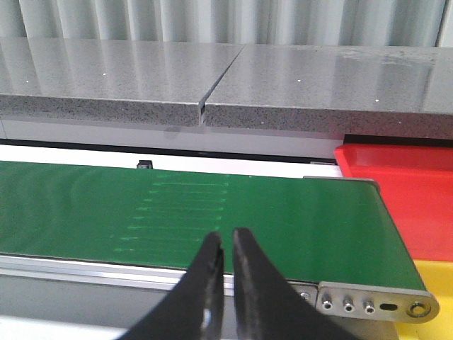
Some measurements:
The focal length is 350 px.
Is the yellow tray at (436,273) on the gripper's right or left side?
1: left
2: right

2

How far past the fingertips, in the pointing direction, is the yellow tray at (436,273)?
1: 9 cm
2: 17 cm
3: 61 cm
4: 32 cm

2

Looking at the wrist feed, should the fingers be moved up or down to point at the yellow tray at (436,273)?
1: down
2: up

1

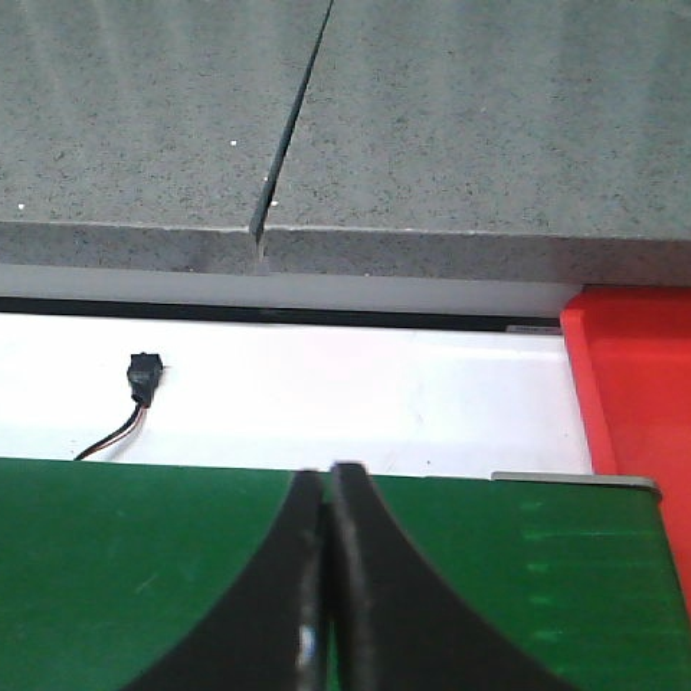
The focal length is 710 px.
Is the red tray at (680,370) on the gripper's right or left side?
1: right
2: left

1

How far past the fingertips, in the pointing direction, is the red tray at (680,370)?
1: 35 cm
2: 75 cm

1

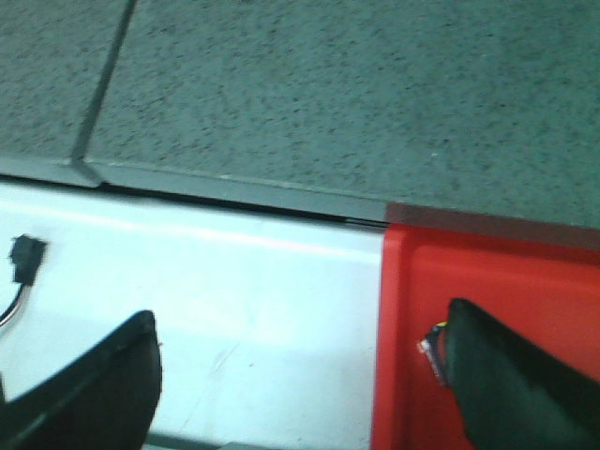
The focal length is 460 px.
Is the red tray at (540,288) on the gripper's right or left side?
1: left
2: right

2

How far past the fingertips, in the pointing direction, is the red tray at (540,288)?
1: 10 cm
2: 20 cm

2

